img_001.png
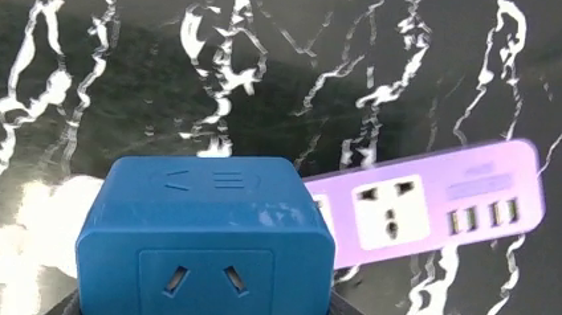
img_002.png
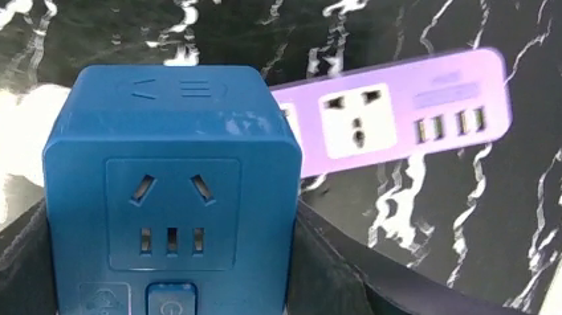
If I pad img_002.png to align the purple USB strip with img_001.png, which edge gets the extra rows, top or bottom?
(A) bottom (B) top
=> B
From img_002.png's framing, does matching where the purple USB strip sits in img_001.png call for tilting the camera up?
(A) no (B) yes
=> B
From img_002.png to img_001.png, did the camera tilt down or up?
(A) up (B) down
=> A
